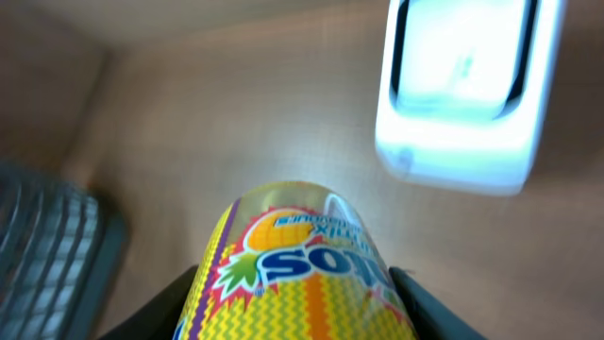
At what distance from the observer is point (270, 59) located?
383 mm

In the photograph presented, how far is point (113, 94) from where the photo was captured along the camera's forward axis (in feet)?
2.061

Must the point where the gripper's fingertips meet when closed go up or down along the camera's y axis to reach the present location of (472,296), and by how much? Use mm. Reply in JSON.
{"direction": "down", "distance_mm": 50}

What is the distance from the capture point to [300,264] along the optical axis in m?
0.063

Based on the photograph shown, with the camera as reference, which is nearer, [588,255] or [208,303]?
[208,303]

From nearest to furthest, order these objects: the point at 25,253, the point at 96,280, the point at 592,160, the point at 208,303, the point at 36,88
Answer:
the point at 208,303, the point at 592,160, the point at 25,253, the point at 96,280, the point at 36,88

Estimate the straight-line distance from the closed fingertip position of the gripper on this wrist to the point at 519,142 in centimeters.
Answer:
14.4

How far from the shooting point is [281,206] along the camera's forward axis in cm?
8.4

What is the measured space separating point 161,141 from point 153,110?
0.254 feet

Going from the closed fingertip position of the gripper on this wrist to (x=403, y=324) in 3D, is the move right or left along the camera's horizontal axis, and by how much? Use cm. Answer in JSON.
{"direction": "right", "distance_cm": 2.2}

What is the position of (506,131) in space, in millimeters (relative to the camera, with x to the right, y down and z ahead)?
(111, -20, 163)

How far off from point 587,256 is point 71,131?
878mm

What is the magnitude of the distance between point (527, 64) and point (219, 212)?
309mm

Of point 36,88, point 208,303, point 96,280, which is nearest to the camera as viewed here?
point 208,303

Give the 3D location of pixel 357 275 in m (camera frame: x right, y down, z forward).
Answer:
(0.012, 0.023, 0.065)

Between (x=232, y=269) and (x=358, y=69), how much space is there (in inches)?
10.97

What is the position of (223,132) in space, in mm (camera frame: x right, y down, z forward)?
(-98, -47, 395)

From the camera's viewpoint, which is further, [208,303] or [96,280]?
[96,280]

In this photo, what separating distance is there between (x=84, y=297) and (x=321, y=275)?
0.511 m

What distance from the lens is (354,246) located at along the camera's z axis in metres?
0.074

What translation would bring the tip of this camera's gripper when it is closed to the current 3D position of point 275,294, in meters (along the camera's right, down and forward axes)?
(-0.004, -0.012, -0.038)

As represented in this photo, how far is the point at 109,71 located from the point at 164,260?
508mm

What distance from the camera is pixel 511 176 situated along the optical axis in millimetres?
187

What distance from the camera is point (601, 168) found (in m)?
0.185

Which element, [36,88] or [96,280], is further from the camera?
[36,88]

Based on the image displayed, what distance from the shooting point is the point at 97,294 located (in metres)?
0.446

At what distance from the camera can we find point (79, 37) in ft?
2.171
